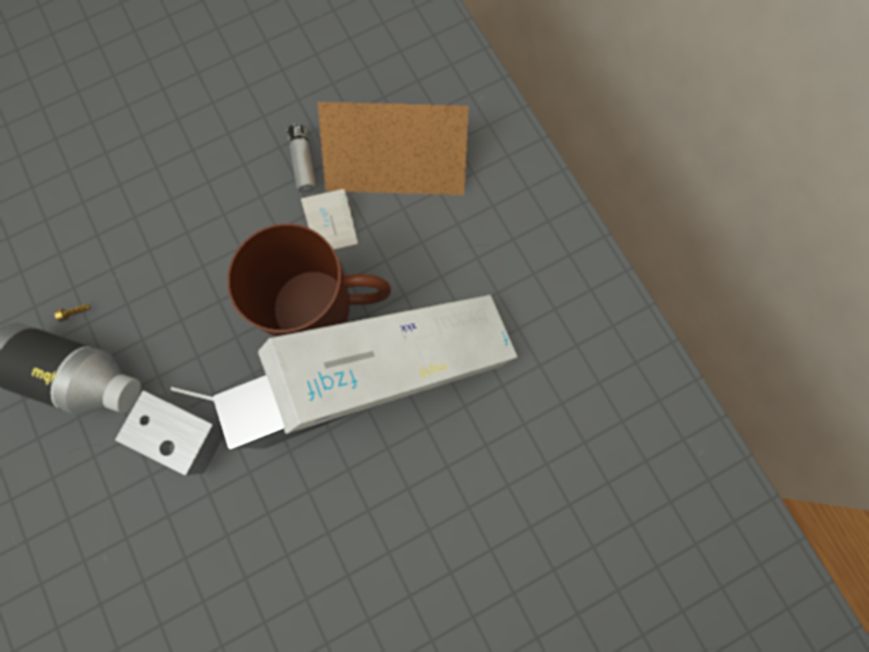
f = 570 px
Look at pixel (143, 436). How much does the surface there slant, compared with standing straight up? 90 deg
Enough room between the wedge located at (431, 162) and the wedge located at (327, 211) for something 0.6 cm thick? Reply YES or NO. YES
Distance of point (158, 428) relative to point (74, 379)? 7.7 cm
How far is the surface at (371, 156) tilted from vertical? 44 deg
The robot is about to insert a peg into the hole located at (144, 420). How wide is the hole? 0.9 cm
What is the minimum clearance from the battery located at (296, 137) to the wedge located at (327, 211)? 1.5 cm
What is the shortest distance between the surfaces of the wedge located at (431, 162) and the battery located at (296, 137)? 0.9 cm
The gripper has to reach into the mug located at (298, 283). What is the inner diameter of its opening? 8.4 cm
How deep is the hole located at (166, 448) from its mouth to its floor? 1.9 cm
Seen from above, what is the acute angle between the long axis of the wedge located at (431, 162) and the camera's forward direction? 84 deg
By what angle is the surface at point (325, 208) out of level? 29 deg
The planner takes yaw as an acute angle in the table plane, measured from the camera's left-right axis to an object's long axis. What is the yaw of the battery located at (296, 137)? 78 deg
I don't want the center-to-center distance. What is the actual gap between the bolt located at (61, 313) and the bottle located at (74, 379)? 1.7 cm
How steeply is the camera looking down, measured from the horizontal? 78 deg
